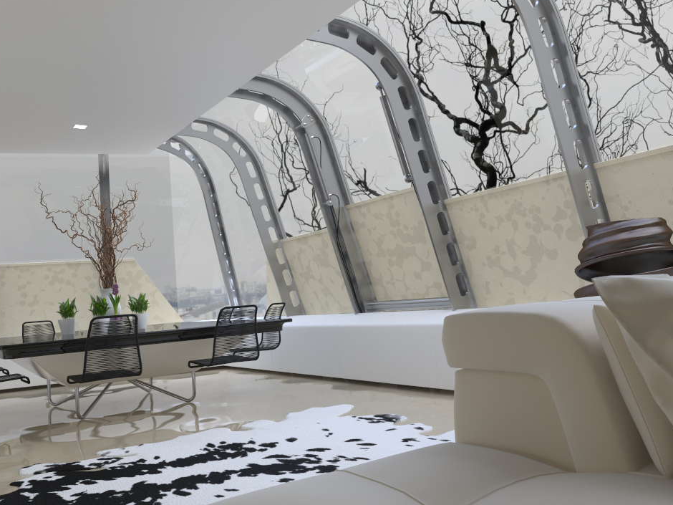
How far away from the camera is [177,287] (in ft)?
31.8

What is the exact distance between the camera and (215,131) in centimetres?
825

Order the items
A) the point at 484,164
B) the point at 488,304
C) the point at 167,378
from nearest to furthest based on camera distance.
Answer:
the point at 484,164 → the point at 488,304 → the point at 167,378

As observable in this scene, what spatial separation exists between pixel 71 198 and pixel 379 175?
4.83 m

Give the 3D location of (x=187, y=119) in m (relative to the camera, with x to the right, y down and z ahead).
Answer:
(-1.56, -1.40, 6.68)

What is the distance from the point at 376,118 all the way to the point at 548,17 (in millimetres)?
2140

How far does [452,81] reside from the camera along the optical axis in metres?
5.38

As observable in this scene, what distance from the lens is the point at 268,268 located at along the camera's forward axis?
884 centimetres

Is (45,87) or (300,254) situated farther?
(300,254)

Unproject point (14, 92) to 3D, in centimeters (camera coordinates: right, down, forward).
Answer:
(-279, -139, 553)

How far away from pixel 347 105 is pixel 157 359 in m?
3.10

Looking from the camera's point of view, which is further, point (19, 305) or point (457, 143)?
point (19, 305)

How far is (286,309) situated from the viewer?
8.31 meters

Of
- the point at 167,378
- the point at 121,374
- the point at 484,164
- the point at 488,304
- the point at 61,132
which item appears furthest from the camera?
the point at 167,378

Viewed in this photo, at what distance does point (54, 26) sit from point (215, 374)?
5.40m

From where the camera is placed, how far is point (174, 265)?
9.61 meters

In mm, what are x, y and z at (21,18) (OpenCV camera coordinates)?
(-2076, -1537, 4208)

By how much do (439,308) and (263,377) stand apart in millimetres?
2837

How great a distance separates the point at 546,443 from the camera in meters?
1.65

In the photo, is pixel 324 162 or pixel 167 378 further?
pixel 167 378

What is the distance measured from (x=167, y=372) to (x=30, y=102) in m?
2.78

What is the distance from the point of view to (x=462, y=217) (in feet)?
18.6

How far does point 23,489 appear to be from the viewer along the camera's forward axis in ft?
11.4
